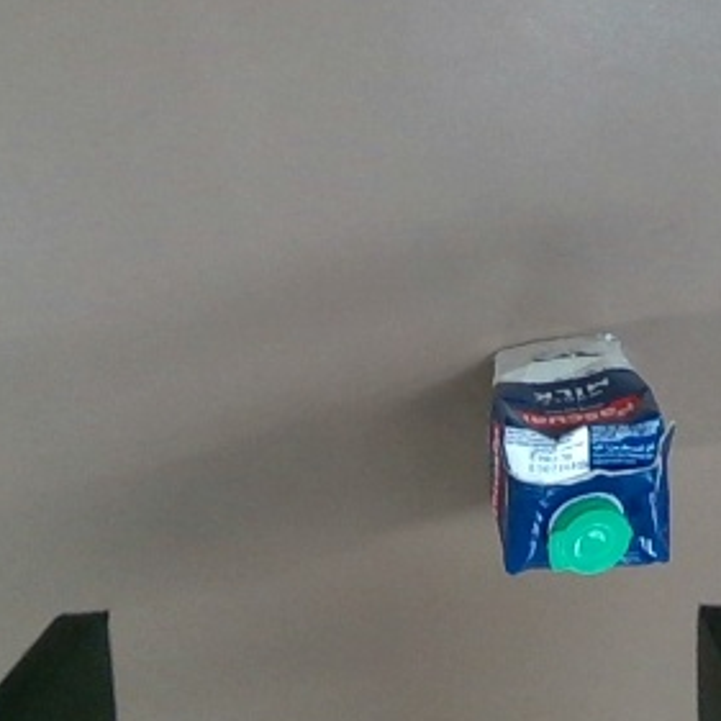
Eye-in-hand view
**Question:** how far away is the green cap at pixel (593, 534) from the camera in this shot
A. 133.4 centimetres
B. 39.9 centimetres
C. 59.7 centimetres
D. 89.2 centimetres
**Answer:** B.

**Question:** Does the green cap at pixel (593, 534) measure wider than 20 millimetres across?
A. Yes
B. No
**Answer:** A.

